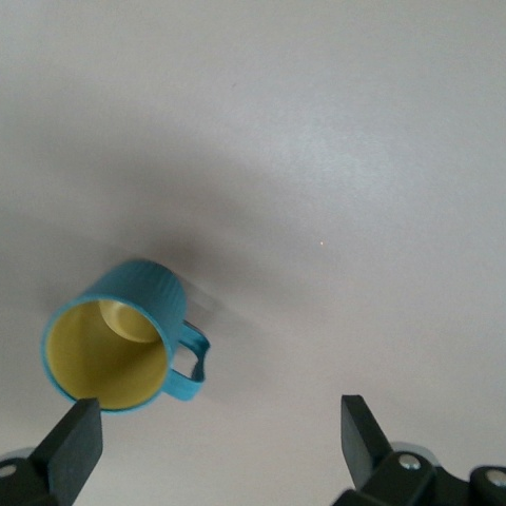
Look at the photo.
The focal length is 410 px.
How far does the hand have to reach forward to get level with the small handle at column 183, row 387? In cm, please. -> 11.4cm
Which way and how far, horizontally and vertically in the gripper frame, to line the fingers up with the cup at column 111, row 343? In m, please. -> 0.097m to the left and 0.030m down
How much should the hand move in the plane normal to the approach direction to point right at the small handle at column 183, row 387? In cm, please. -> 3.3cm to the left and 4.6cm down
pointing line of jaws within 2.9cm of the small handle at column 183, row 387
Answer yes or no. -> no
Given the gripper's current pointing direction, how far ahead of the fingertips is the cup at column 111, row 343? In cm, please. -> 16.0cm
